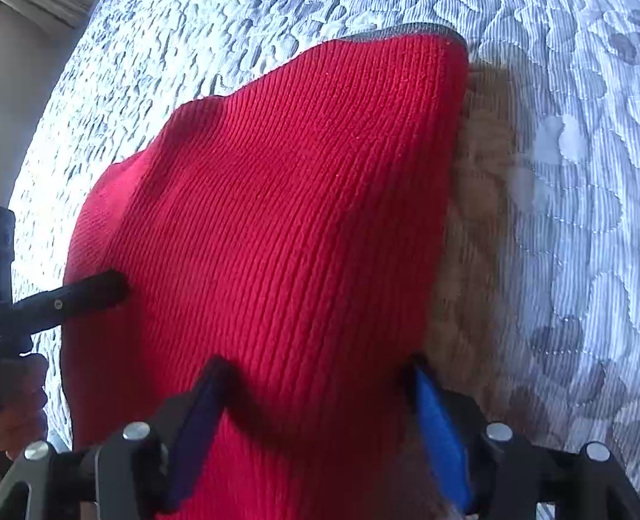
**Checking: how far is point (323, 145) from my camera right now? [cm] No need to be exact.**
Approximately 14 cm.

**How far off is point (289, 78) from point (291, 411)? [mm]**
That's roughly 161 mm.

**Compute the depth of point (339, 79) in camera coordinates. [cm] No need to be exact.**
Somewhere near 16 cm.

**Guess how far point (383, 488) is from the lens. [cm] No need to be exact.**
Looks like 13 cm.

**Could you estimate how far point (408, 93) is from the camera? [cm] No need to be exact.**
Somewhere near 14 cm.

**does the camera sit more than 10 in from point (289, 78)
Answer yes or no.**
no

